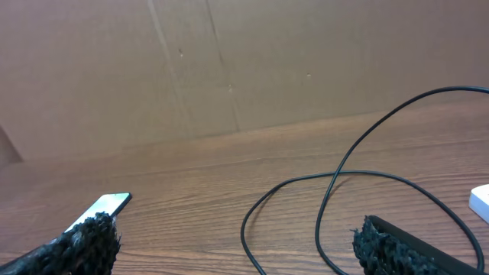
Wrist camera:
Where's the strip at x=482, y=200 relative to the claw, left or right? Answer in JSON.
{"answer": "right"}

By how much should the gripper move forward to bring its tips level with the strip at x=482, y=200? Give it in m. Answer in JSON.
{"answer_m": 0.146}

